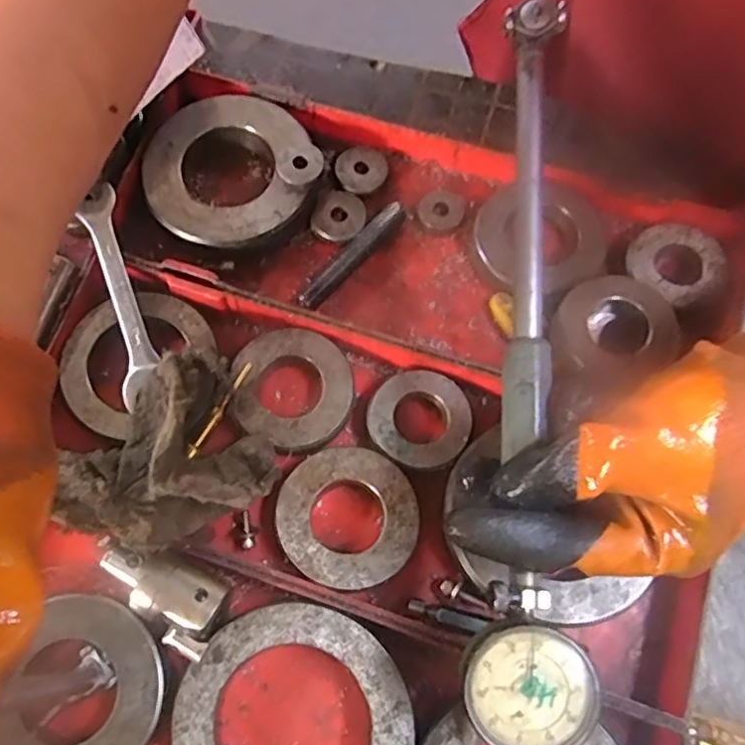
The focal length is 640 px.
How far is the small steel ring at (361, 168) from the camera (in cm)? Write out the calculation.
Edge pixels: (333, 171), (389, 171)
Actual size ≈ 3.7 cm
Size in the image = 389 - 333 = 56 px
Depth = focal length * actual size / size in the image = 640 * 3.7 / 56 = 42.3 cm
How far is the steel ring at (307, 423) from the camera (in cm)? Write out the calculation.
Edge pixels: (292, 328), (292, 454)
Actual size ≈ 7.6 cm
Size in the image = 454 - 328 = 126 px
Depth = focal length * actual size / size in the image = 640 * 7.6 / 126 = 38.6 cm
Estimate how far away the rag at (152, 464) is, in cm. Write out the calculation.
Edge pixels: (54, 498), (222, 391)
Actual size ≈ 10.8 cm
Size in the image = sqrt((222 - 54)^2 + (498 - 391)^2) = 199 px
Depth = focal length * actual size / size in the image = 640 * 10.8 / 199 = 34.7 cm
